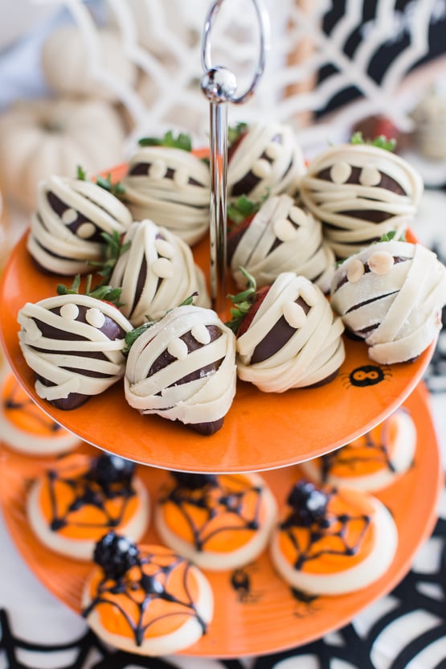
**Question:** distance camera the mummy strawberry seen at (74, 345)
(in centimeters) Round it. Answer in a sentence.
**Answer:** The camera sees the mummy strawberry seen at (74, 345) at a depth of 39 centimeters.

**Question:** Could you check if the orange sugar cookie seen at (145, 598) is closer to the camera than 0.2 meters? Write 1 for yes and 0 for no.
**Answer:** 0

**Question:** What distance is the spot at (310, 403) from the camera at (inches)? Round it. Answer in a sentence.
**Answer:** The spot at (310, 403) sits 16 inches from the camera.

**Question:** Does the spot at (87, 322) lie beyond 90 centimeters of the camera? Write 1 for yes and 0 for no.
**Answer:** 0

